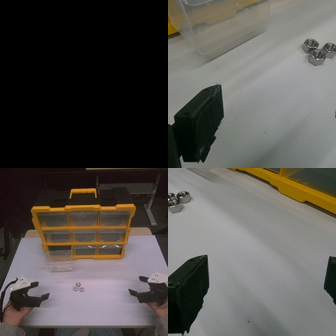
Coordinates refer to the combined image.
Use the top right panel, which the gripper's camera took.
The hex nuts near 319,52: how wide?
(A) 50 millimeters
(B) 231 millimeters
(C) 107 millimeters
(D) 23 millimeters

D

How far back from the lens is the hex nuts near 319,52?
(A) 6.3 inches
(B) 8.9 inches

B

